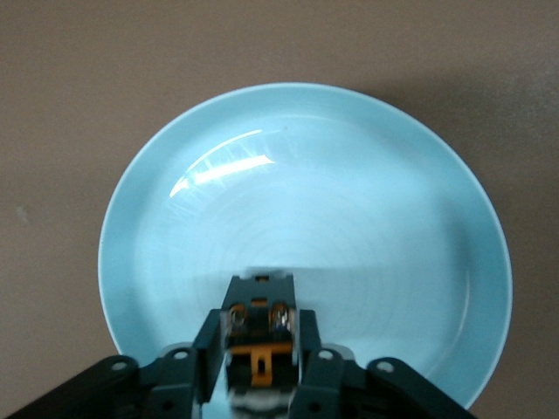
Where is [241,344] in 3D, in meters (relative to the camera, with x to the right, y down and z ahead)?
(-0.016, 0.051, 0.132)

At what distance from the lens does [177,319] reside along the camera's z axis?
0.581 feet

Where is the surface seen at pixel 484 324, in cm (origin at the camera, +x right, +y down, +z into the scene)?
(8.7, 4.8, 14.5)

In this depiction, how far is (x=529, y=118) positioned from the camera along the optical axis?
5.51 inches

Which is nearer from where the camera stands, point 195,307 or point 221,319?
point 221,319

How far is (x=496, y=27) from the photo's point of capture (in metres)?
0.136

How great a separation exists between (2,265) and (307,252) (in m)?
0.180

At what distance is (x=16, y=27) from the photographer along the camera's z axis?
167mm

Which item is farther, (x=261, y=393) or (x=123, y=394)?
(x=261, y=393)

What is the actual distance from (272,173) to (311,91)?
0.039m

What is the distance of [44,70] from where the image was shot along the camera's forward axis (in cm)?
16.9

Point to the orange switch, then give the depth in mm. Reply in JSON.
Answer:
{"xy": [260, 325], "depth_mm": 135}

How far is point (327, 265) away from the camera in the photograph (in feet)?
0.522

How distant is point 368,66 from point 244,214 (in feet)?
0.281

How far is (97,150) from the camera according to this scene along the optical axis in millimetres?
173

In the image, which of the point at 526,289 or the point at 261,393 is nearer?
the point at 261,393

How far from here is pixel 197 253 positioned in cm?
16.8
